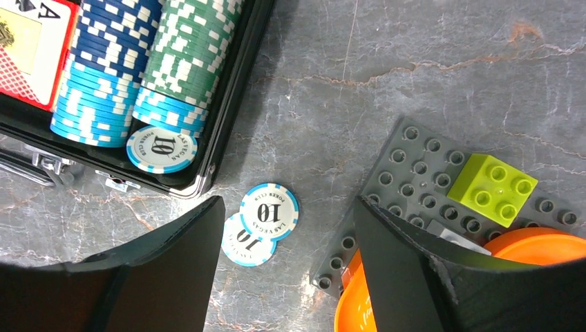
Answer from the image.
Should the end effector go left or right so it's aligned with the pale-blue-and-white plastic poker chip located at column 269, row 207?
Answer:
It's left for the pale-blue-and-white plastic poker chip located at column 269, row 207.
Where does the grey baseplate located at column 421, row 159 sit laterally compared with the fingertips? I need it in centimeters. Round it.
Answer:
About 8 centimeters right.
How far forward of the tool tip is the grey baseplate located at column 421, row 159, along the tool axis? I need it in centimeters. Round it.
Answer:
4 centimeters in the pointing direction.
